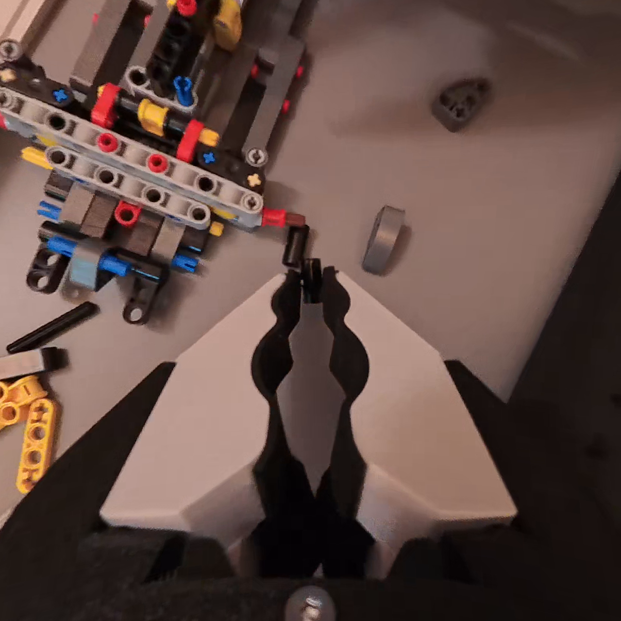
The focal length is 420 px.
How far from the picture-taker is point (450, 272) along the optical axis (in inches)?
6.71

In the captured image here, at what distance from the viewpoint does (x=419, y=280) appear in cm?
16.9

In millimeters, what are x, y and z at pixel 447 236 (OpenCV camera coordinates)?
(57, -30, 173)

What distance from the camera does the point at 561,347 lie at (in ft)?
0.52

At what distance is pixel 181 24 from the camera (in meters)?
0.14

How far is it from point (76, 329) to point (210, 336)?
2.90 inches

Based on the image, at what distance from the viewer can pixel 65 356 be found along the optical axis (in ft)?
0.49

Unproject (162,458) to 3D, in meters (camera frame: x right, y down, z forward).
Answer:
(-0.026, 0.026, 0.073)

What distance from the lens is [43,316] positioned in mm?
150

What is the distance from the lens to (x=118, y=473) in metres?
0.07

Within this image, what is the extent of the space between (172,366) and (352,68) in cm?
14.8

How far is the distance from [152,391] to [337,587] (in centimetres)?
5.5

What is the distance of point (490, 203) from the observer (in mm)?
176

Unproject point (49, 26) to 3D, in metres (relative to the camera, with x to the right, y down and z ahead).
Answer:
(-0.100, -0.108, 0.165)

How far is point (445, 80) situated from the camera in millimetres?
181
